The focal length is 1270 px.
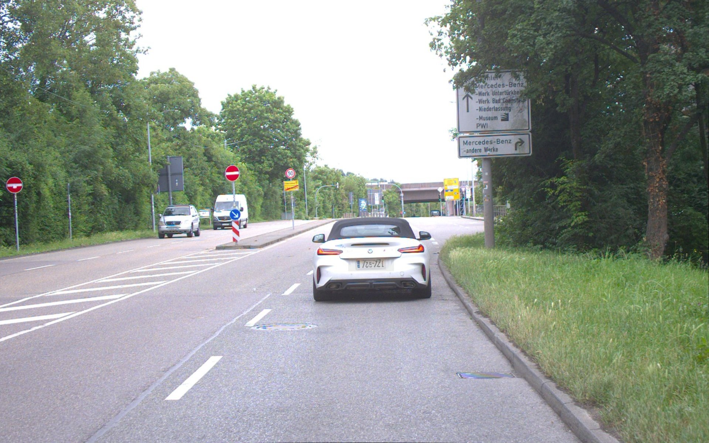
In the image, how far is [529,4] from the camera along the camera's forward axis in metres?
27.9

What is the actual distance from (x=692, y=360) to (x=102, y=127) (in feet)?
178

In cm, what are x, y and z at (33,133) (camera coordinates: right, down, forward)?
(-1327, -345, 5275)

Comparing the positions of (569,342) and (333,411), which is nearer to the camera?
(333,411)

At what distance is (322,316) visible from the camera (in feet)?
58.4

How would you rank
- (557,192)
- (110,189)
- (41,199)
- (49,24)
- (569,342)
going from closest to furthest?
(569,342) → (557,192) → (41,199) → (49,24) → (110,189)

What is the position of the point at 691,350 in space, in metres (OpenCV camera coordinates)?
(2.63, 1.03, 9.81)

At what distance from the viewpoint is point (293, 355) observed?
13124 millimetres

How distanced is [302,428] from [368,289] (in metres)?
9.98

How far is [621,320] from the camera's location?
11825 mm

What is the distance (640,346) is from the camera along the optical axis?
10089 mm

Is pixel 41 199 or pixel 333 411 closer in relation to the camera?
pixel 333 411

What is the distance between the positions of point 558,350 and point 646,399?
105 inches

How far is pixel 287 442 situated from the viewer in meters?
8.20

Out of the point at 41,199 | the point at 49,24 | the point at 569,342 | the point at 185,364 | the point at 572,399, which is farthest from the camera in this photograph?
the point at 49,24

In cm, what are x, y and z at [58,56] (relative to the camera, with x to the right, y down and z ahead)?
(-1296, -704, 5588)

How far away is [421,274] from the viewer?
18769 mm

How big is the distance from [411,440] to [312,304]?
38.4ft

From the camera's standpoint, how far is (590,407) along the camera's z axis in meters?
8.62

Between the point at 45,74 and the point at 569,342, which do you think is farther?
the point at 45,74

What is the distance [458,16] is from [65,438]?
81.9 ft

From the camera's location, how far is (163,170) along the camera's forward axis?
72.5m

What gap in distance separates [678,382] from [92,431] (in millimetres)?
3947
